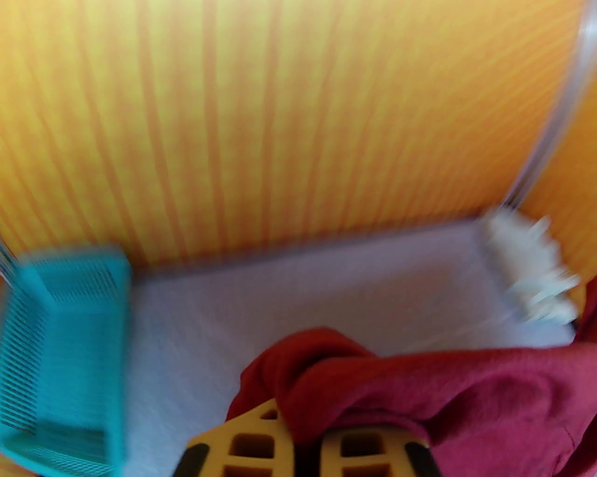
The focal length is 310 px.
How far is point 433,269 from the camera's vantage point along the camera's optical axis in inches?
23.36

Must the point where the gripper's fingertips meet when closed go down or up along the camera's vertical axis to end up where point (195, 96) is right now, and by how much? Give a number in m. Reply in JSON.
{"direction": "up", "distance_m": 0.229}

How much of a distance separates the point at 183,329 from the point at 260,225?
223 mm

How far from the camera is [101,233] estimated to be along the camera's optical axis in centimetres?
43.2

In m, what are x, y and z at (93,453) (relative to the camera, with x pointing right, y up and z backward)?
(-0.311, -0.313, -0.305)

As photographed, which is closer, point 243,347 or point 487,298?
point 243,347

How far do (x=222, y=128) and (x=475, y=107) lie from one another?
445 millimetres

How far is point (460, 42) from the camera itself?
34.2 centimetres

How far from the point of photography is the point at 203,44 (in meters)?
0.282

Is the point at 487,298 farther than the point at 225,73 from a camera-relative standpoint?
Yes

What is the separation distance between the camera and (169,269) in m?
0.534

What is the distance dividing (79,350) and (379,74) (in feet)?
2.103

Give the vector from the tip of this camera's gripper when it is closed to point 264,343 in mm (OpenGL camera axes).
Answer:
(-45, -103, -377)

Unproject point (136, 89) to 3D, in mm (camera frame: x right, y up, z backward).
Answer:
(-189, 186, -293)

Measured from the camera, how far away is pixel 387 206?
0.607 m

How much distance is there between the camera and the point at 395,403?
6.7 cm

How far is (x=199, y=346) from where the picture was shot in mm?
453

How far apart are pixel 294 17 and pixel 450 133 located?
35.8 cm

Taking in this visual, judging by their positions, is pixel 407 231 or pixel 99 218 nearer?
pixel 99 218

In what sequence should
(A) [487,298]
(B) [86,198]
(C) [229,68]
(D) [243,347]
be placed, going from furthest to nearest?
(A) [487,298], (D) [243,347], (B) [86,198], (C) [229,68]

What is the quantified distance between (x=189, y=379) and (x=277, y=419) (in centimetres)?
40.8

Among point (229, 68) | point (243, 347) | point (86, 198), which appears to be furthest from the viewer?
point (243, 347)

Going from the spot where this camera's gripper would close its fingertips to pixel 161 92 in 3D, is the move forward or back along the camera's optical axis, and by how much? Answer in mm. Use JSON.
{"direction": "forward", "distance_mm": 217}

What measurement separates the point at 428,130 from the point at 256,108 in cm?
29.9

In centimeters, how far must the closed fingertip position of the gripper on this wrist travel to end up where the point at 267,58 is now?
35.5

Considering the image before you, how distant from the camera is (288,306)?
1.692 ft

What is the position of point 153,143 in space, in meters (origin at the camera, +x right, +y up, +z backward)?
(-0.186, 0.135, -0.358)
